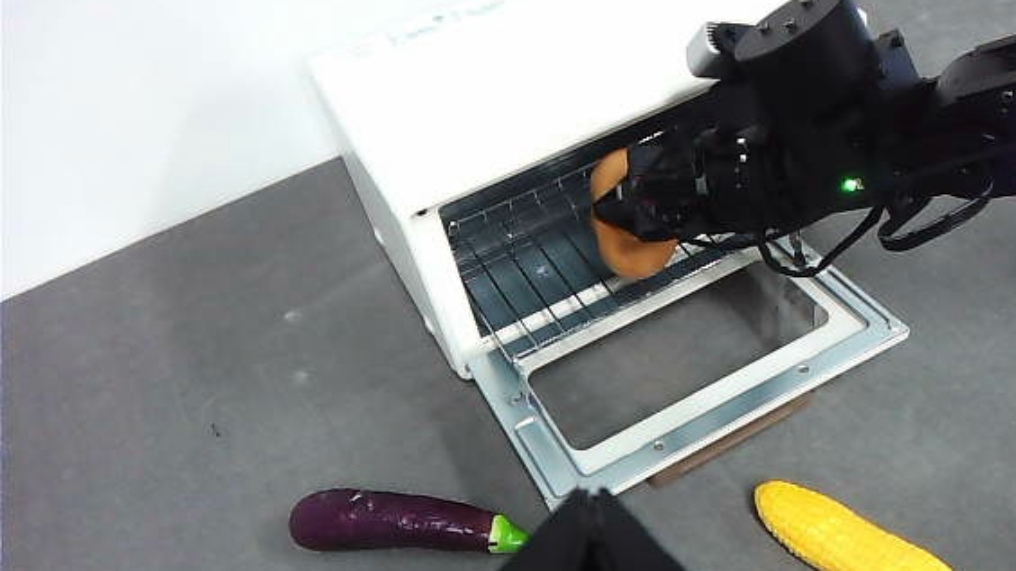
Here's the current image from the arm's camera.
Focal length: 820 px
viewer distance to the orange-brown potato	60.2 centimetres
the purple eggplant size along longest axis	15.3 centimetres
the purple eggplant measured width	3.5 centimetres
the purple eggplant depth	55.8 centimetres
